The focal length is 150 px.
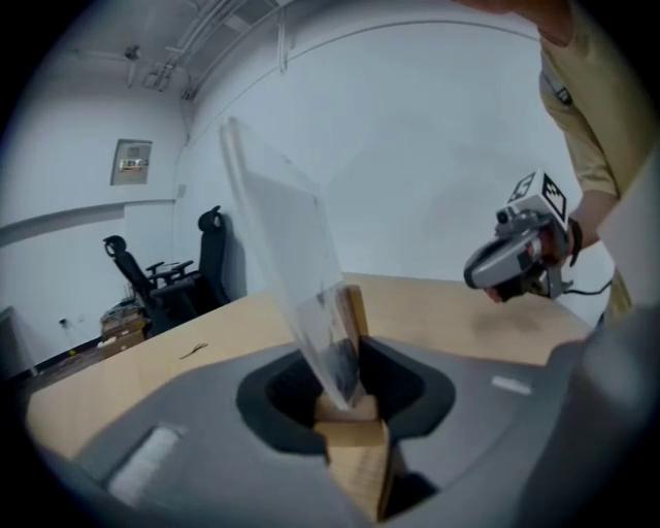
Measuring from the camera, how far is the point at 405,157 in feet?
1.599

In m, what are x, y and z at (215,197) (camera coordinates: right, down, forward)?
(-0.995, -0.540, 1.042)

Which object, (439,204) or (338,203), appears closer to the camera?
(439,204)

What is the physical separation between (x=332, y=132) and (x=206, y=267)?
1136mm

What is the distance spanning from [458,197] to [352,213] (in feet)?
1.337

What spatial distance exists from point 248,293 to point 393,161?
118.4 cm

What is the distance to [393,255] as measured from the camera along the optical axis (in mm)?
588

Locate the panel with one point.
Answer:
[295,257]

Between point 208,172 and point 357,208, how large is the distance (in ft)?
4.647

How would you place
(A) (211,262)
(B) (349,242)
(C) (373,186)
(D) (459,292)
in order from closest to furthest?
1. (D) (459,292)
2. (C) (373,186)
3. (B) (349,242)
4. (A) (211,262)

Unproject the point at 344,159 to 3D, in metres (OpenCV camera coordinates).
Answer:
(0.038, -0.436, 0.584)

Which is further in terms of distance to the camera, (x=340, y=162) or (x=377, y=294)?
(x=340, y=162)

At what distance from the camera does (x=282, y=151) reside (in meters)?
0.702

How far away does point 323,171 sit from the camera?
636 mm

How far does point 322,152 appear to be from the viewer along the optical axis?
61.7 cm

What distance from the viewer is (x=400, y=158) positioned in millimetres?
496

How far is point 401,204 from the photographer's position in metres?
0.536

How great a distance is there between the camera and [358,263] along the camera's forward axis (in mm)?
657
